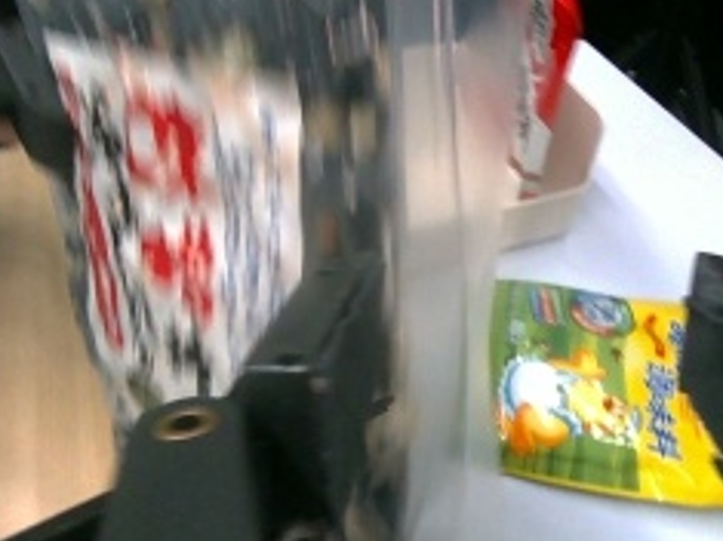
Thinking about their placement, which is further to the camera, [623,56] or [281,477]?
[623,56]

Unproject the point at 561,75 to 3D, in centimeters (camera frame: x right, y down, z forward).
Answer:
(11.0, -10.8, 35.8)

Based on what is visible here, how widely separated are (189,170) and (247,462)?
11.4 cm

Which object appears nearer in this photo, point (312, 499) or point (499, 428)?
point (312, 499)

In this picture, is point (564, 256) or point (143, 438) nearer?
point (143, 438)

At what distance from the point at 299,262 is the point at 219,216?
0.084 feet

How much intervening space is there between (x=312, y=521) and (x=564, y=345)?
12.52 inches

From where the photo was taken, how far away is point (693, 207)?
50.1 cm

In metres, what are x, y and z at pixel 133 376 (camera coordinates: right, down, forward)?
(-0.065, 0.031, 0.206)

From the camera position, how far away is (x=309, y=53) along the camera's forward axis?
0.449ft

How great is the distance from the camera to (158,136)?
16.9cm

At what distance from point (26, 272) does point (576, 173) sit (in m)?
0.376

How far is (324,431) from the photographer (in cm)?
7.5

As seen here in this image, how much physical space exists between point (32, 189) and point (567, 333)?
0.413 m

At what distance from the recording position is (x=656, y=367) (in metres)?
0.364

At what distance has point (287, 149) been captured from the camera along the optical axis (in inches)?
5.73

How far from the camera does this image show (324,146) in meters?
0.139

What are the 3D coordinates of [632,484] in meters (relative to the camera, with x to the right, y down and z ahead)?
(0.137, 0.109, 0.322)

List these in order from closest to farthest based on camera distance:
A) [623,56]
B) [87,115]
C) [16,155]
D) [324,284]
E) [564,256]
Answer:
[324,284] → [87,115] → [564,256] → [16,155] → [623,56]

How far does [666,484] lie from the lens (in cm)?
31.9

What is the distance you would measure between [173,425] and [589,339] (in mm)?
341

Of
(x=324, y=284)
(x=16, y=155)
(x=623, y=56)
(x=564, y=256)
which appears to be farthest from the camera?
(x=623, y=56)

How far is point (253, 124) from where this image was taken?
0.150m
